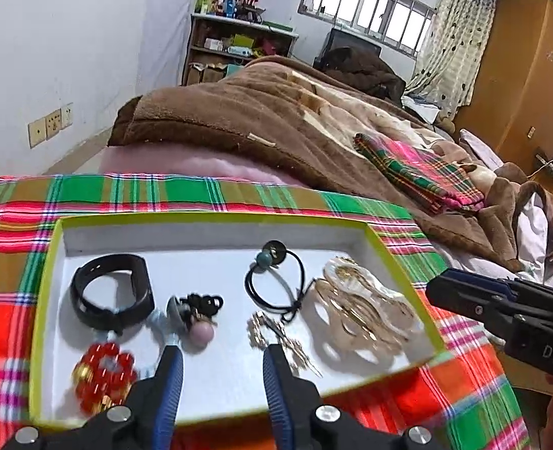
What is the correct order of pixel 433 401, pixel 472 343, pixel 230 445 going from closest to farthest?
pixel 230 445 → pixel 433 401 → pixel 472 343

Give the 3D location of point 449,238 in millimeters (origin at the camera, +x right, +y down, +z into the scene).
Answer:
(328, 13, 526)

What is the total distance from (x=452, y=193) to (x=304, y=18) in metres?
2.173

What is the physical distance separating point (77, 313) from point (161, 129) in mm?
312

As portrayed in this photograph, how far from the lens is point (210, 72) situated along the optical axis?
6.695 feet

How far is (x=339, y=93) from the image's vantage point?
147.2cm

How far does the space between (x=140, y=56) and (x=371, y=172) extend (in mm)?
1367

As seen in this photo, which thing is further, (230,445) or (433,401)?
(433,401)

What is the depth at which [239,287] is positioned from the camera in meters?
0.231

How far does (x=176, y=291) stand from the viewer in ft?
0.683

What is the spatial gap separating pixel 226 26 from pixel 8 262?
232.0 cm

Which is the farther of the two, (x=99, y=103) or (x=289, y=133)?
(x=99, y=103)

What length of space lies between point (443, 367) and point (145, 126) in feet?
1.502

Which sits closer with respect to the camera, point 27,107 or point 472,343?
point 472,343

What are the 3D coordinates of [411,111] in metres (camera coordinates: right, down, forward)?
(1.092, -0.913, 2.211)

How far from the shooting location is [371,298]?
0.721 feet

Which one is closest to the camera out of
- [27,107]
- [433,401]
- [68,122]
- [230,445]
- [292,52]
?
[230,445]

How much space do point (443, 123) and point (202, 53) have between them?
1.881m

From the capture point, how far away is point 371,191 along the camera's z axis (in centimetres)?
58.6

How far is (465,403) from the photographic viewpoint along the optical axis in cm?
20.8

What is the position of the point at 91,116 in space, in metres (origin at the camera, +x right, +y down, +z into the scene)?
(-0.760, -0.500, 1.118)

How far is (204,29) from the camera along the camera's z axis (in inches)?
75.21

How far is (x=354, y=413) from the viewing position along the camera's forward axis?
0.178 m
